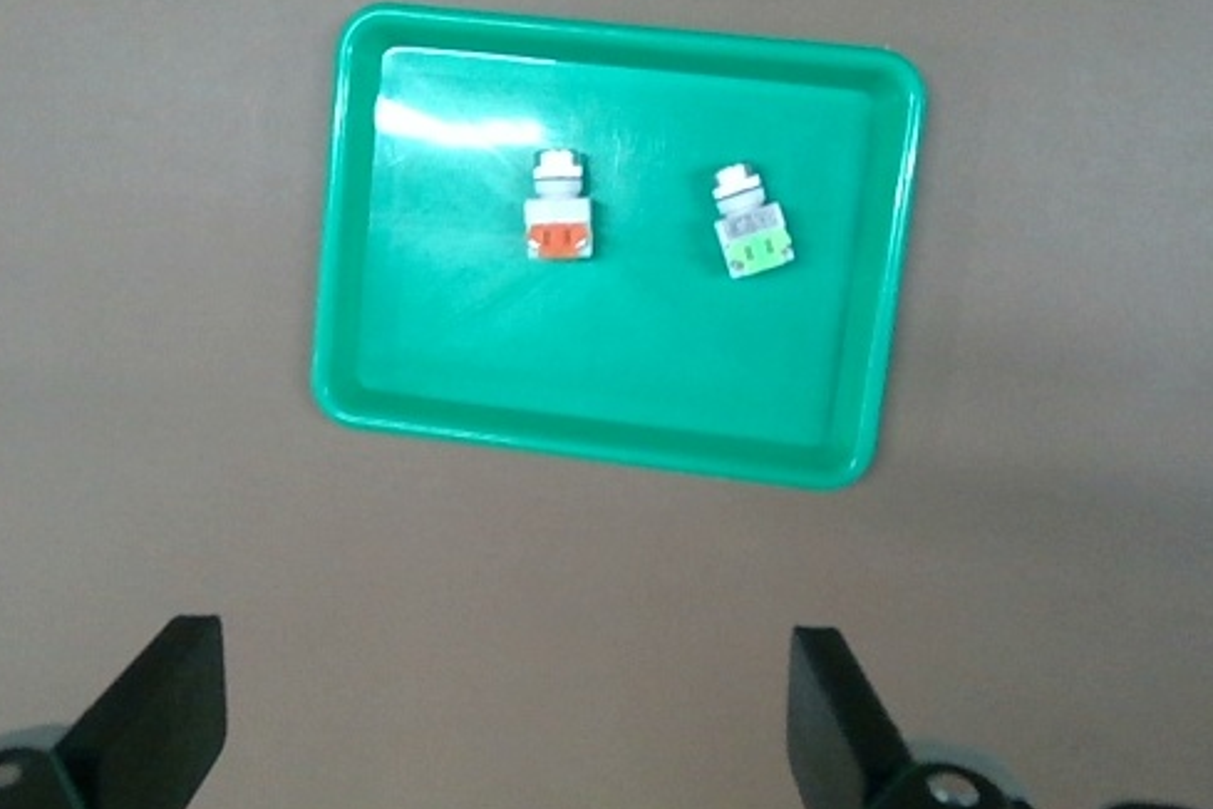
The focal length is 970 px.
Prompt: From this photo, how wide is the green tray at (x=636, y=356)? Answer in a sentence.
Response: Edge to edge, the green tray at (x=636, y=356) spans 0.335 metres.

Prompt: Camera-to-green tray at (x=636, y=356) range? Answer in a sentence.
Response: From where the picture was taken, the green tray at (x=636, y=356) is about 0.587 metres away.

